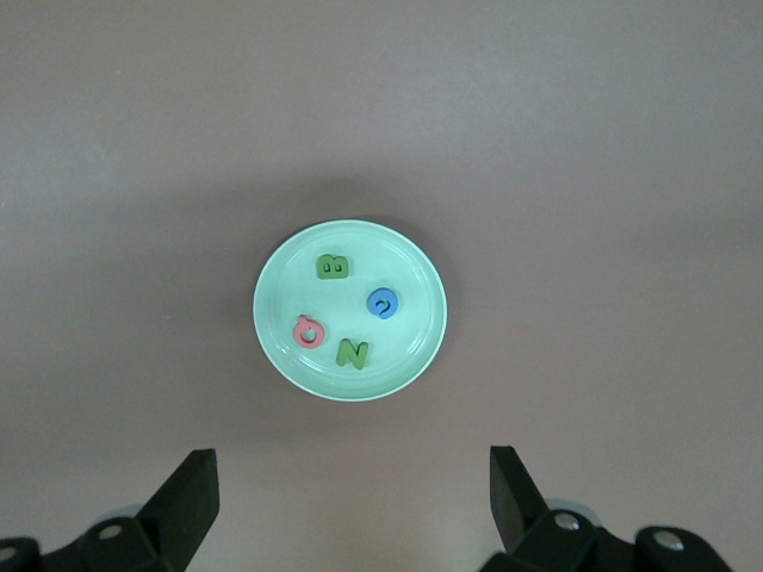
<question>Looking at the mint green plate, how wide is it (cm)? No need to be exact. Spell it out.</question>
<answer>twenty centimetres</answer>
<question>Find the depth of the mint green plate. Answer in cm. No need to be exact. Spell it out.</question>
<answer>forty-eight centimetres</answer>
